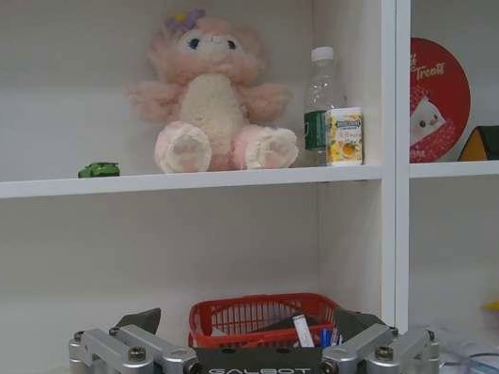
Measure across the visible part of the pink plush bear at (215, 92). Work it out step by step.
Actual span: about 22.3 cm
Edges: (134, 105), (276, 83)
Apparent span = sqrt((276 - 134)^2 + (105 - 83)^2) = 144 px
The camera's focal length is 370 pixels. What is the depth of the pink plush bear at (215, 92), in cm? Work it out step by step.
Depth = focal length * actual span / apparent span = 370 * 22.3 / 144 = 57.3 cm
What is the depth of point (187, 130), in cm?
46.1
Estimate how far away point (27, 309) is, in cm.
67.7
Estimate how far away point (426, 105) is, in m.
0.639
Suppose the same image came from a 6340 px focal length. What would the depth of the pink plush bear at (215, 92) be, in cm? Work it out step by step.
Depth = focal length * actual span / apparent span = 6340 * 22.3 / 144 = 981.8 cm
